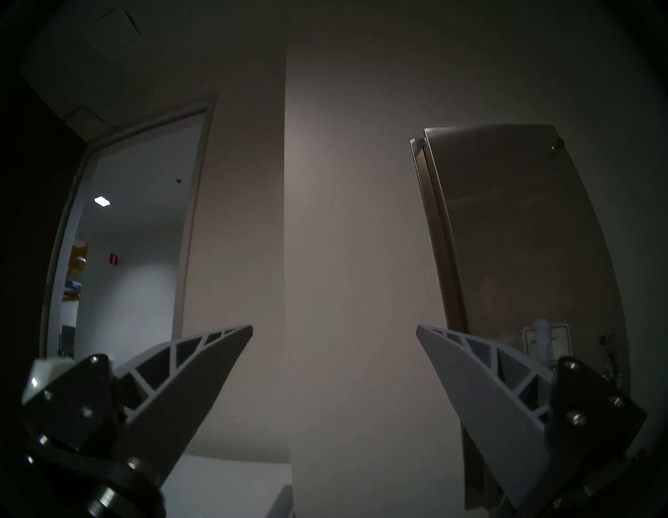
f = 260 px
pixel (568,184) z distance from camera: 0.407 metres
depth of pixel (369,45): 0.671 metres
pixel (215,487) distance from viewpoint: 0.411 metres
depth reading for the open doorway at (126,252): 2.764 metres
